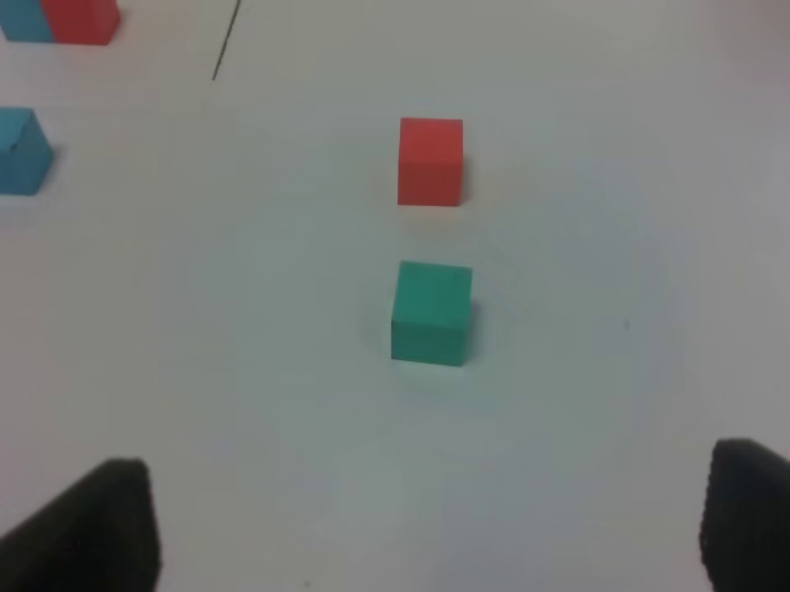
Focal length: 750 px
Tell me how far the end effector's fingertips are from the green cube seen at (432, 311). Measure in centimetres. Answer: 27.0
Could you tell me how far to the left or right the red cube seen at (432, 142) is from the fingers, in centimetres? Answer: 3.1 right
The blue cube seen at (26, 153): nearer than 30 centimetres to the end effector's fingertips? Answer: No.
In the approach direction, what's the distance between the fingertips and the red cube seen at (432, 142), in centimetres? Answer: 37.3
